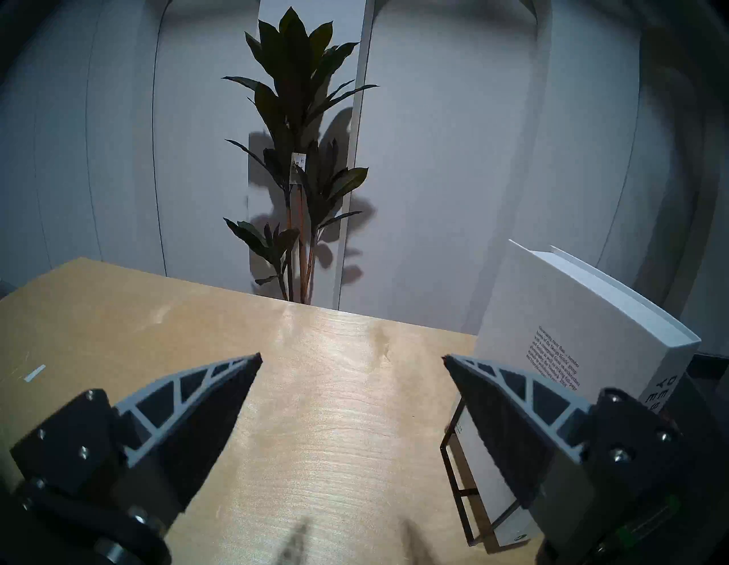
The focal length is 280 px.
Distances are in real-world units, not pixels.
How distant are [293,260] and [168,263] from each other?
1.105 m

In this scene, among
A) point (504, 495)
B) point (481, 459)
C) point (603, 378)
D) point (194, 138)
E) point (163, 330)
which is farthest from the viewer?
point (194, 138)

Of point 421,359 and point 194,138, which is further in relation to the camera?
point 194,138

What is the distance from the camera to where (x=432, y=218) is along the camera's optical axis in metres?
1.457

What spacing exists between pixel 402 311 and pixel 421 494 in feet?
4.776

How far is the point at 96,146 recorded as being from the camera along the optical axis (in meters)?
1.376

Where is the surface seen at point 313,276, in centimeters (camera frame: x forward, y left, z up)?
(149.1, 24.1, 2.6)

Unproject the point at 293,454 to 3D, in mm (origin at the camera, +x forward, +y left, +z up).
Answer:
(292, 73, -195)

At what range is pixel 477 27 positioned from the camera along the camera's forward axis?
3.483 feet

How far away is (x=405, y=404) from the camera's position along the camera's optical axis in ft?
1.233

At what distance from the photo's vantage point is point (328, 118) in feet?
3.843

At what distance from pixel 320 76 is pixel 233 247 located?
115.3cm

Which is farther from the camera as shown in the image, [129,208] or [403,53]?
[129,208]

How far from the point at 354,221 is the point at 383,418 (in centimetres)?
129.6

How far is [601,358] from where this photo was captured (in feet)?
0.438

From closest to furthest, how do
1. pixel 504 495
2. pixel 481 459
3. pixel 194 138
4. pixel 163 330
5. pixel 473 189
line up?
pixel 504 495 → pixel 481 459 → pixel 163 330 → pixel 473 189 → pixel 194 138

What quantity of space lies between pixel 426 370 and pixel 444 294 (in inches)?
48.76

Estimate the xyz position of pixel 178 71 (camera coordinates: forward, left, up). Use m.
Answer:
(1.325, 1.031, 1.207)

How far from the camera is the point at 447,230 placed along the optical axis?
1466mm

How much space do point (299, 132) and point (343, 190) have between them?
0.300 m

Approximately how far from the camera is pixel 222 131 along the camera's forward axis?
1.436 metres

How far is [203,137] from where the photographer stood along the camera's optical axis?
57.63 inches

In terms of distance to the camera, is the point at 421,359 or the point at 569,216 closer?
the point at 421,359
